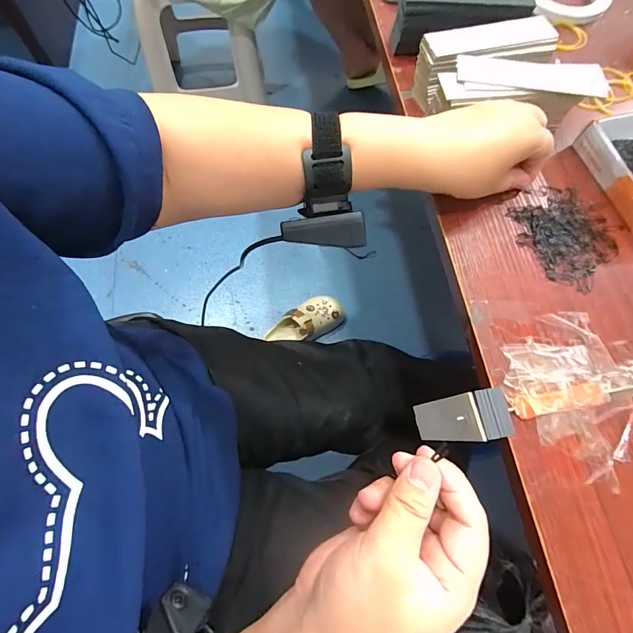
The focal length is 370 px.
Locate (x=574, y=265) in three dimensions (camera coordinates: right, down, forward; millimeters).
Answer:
(214, -44, 321)

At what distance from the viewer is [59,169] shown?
0.18 m

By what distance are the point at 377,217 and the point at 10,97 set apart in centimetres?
109.3

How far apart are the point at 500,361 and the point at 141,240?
1.10 meters

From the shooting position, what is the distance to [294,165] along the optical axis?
26.5 centimetres

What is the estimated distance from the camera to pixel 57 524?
0.590 feet

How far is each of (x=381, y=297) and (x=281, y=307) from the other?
0.952ft

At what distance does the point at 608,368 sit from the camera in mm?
290

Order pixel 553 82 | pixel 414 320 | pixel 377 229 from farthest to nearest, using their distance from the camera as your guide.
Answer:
pixel 377 229
pixel 414 320
pixel 553 82

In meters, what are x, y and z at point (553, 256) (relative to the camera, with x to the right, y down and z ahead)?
(0.198, -0.052, 0.321)

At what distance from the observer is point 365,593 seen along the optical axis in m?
0.18

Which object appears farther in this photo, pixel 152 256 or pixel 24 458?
pixel 152 256

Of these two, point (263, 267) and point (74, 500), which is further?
point (263, 267)

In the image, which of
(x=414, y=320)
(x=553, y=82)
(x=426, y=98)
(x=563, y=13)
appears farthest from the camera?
(x=414, y=320)

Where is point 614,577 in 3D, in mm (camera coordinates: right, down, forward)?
(177, 155, 245)

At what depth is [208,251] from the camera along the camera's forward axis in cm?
111.9

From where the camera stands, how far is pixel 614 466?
0.883ft

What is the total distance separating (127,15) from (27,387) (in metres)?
1.23

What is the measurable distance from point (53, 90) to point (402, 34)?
1.124 feet

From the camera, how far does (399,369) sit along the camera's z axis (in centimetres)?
61.4

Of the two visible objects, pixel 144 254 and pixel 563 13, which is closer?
pixel 563 13

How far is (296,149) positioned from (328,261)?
0.85 meters

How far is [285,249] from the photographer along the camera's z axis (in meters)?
1.10
